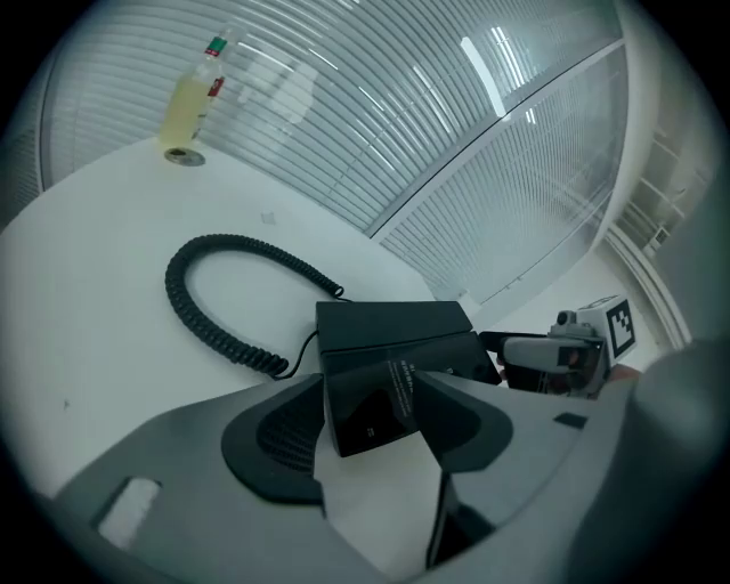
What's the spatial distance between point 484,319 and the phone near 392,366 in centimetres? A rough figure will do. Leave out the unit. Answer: 169
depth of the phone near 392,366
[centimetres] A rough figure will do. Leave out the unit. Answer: 13
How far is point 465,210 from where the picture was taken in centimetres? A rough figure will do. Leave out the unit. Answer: 50
